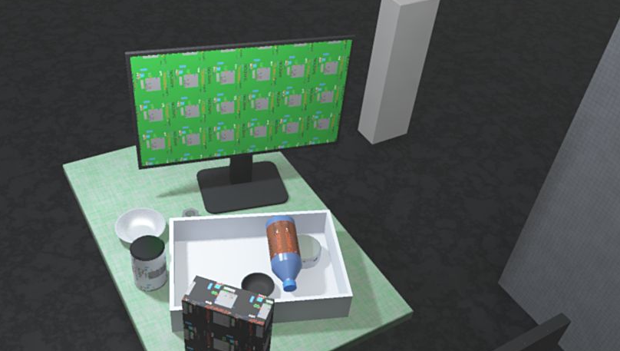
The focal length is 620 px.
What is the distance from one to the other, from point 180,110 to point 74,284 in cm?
129.8

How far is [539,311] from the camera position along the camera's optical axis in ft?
8.040

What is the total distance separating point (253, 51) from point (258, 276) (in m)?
0.505

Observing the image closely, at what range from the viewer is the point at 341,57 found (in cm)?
147.0

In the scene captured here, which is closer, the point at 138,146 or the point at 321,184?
the point at 138,146

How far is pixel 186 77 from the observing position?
137.5cm

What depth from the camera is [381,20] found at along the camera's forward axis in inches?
113.57

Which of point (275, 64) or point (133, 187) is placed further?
point (133, 187)

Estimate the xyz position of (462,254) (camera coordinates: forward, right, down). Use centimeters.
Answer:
(272.8, 66.7, 34.6)

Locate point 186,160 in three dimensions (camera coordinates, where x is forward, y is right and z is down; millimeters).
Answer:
(1531, -303, -36)

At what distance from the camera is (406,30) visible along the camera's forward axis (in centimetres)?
285.5

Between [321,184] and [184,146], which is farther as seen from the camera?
[321,184]

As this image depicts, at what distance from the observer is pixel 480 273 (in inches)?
104.50

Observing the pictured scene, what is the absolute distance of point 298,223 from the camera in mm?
1518

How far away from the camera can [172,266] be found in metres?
1.337

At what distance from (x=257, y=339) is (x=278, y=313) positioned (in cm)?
18.4

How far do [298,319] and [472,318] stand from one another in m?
1.333
